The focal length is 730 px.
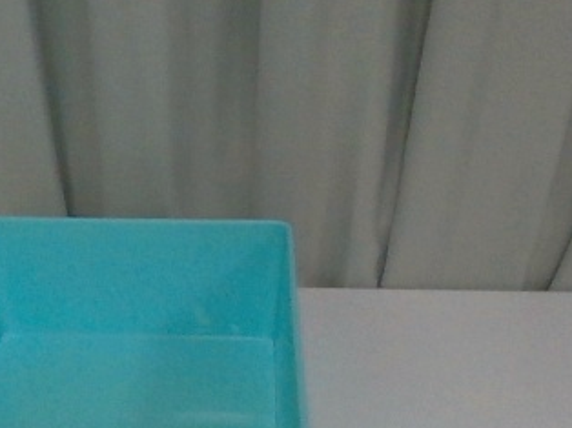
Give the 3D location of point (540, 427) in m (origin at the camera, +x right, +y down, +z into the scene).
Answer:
(0.177, 0.149, 0.503)

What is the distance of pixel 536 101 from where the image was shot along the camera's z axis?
1.735ft

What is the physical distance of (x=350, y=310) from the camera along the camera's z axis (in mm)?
633

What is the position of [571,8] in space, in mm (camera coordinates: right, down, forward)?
(184, -132, 503)

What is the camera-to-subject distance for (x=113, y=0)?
1.578ft

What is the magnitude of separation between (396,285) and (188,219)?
18.6cm

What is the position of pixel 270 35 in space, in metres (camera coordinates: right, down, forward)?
(-0.011, -0.117, 0.502)

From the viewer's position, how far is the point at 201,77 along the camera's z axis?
0.519 meters

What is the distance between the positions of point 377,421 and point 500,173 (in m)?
0.204

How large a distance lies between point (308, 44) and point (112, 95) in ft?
0.454

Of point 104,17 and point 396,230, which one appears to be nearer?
point 104,17

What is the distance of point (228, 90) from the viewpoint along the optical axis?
528 millimetres

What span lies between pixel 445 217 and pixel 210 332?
203 mm

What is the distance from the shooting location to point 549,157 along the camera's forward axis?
1.805 ft

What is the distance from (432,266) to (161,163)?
9.06 inches

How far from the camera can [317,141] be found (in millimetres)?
536

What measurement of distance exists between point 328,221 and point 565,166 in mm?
183

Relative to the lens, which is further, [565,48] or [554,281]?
[554,281]

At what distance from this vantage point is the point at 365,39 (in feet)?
1.656

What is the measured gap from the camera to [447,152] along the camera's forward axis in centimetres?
54.8
